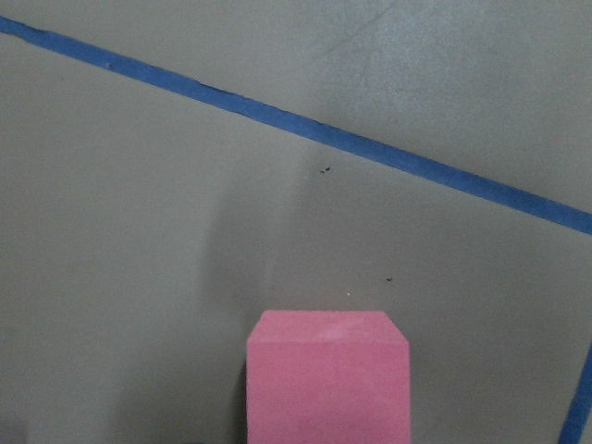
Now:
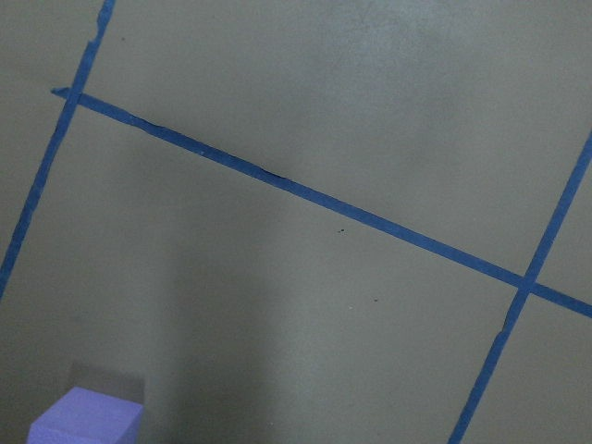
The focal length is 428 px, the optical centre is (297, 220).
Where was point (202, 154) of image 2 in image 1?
[107, 66]
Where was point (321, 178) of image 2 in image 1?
[290, 90]
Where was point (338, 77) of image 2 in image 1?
out of view
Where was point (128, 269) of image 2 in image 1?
[0, 250]
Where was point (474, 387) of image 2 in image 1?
[567, 419]
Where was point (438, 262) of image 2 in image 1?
[488, 211]
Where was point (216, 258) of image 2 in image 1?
[134, 225]
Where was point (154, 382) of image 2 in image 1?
[42, 429]
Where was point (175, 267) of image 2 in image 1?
[70, 243]
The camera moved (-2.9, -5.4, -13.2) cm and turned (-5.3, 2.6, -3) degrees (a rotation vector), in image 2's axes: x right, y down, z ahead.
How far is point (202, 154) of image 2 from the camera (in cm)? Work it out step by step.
Same point in image 1: (107, 66)
Lens distortion: small
Corrected for the turn = (107, 66) rotated by (5.3, -2.6, 3) degrees = (85, 5)
Shift in y = 5 - 154 = -149 px
Pixels from centre = 5 - 220 = -215 px
Depth = (focal length * move down - pixels from centre * move ahead) / shift = (428 * (-5.4) - (-215) * (-13.2)) / (-149) = (-2311.2 - 2838) / (-149) = -5149.2 / (-149) = 34.6 cm
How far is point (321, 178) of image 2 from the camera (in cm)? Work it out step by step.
Same point in image 1: (290, 90)
Lens distortion: small
Corrected for the turn = (290, 90) rotated by (5.3, -2.6, 3) degrees = (278, 44)
Shift in y = 44 - 178 = -134 px
Pixels from centre = 44 - 220 = -176 px
Depth = (focal length * move down - pixels from centre * move ahead) / shift = (428 * (-5.4) - (-176) * (-13.2)) / (-134) = (-2311.2 - 2323.2) / (-134) = -4634.4 / (-134) = 34.6 cm
